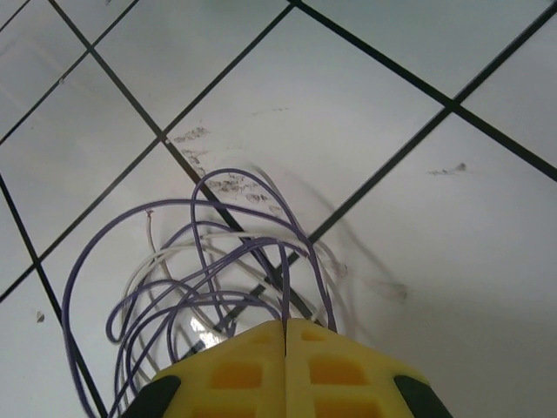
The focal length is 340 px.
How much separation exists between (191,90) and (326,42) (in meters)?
0.076

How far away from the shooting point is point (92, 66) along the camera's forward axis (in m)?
0.220

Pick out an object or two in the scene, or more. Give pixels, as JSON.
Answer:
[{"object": "white cable", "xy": [161, 259]}]

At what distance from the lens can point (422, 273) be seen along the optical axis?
0.126 metres

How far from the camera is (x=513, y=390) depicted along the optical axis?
0.108 m

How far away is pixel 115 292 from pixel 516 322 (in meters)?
0.168

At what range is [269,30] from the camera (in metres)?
0.180

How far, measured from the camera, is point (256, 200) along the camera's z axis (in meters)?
0.156

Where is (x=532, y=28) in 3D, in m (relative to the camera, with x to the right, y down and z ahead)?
(0.101, -0.073, 0.136)

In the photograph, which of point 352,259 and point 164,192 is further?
point 164,192

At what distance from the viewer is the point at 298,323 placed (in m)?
0.087

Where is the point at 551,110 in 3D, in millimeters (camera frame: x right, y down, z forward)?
(101, -38, 126)

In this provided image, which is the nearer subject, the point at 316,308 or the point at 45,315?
the point at 316,308

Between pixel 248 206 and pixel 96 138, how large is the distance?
0.111 m

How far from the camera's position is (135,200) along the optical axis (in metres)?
0.179

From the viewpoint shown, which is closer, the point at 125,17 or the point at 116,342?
the point at 116,342

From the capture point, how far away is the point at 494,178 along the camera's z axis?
0.126 meters

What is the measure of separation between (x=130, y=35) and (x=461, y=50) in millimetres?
191
